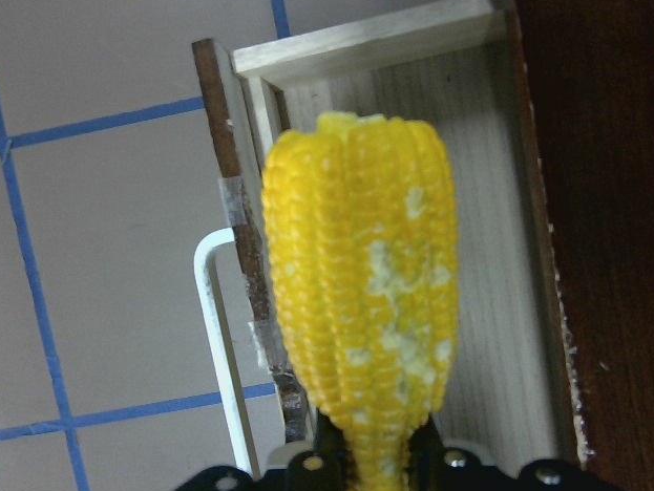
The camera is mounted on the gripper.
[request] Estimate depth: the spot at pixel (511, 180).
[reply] About 26.0 cm from the camera.
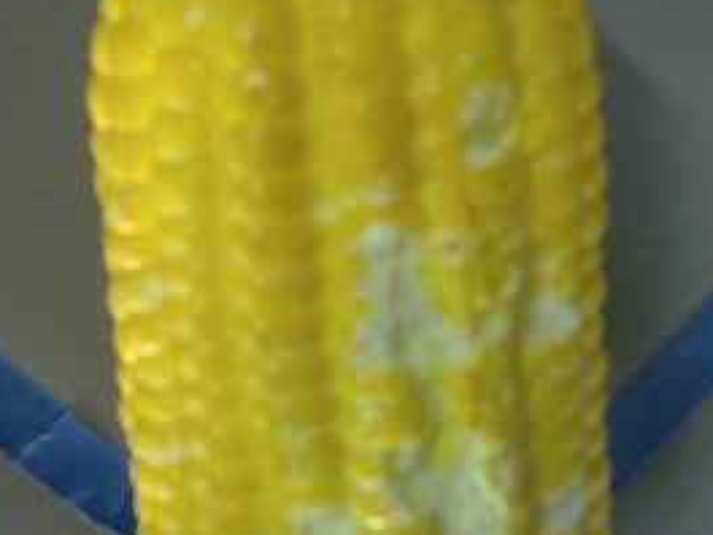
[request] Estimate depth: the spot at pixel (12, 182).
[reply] About 15.2 cm from the camera.
